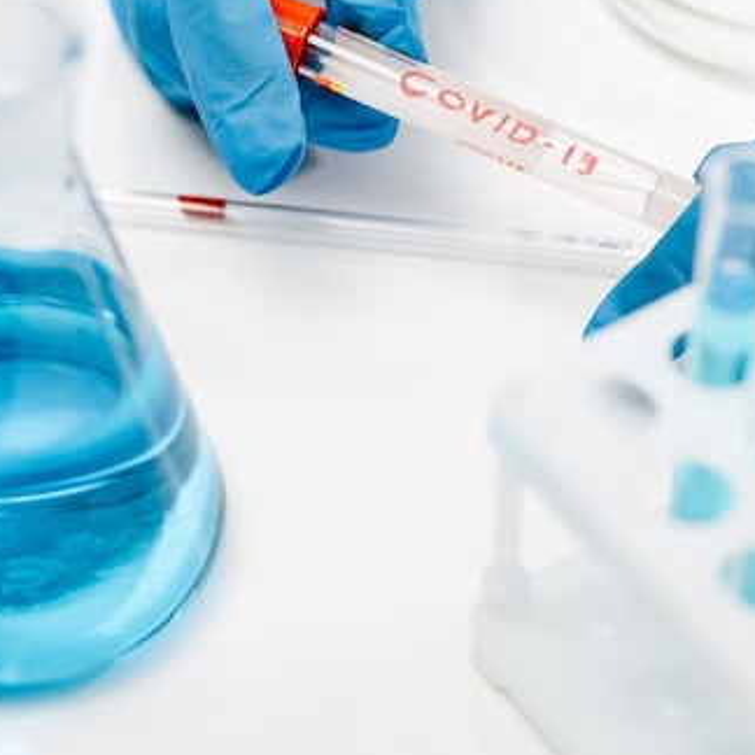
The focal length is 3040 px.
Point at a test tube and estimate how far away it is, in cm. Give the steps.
Position in the image: (476, 117)
Endpoints: (280, 29), (681, 210)
Apparent span = √((681 − 280)² + (210 − 29)²) = 440 px
Actual span ≈ 10.9 cm
Depth = focal length × actual span / apparent span = 3040 × 10.9 / 440 = 75.3 cm
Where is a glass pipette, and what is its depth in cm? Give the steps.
Position in the image: (371, 229)
Endpoints: (96, 196), (637, 257)
Apparent span = √((637 − 96)² + (257 − 196)²) = 544 px
Actual span ≈ 13.4 cm
Depth = focal length × actual span / apparent span = 3040 × 13.4 / 544 = 74.9 cm
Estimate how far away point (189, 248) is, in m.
0.749
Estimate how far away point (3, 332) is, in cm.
64.3
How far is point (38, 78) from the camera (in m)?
0.583
